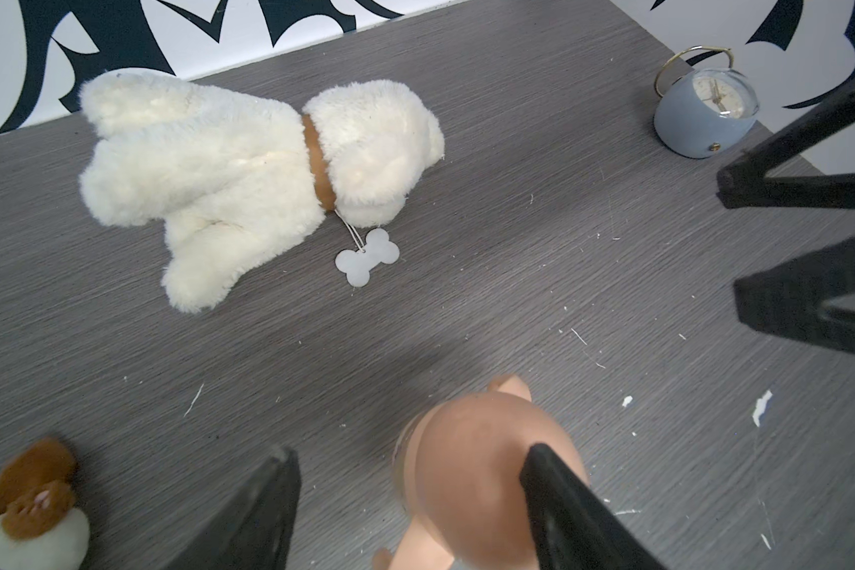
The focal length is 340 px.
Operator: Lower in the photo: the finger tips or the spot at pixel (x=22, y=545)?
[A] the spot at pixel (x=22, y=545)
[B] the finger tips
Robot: A
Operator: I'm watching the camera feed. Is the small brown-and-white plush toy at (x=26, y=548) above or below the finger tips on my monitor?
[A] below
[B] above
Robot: A
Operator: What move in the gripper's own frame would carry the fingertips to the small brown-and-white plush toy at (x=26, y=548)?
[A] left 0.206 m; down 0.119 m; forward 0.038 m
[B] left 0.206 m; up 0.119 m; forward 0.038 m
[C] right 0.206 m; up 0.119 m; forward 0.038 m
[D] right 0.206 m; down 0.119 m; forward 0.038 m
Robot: A
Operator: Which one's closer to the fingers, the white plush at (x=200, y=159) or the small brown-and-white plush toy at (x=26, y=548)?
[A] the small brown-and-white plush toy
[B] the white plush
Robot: B
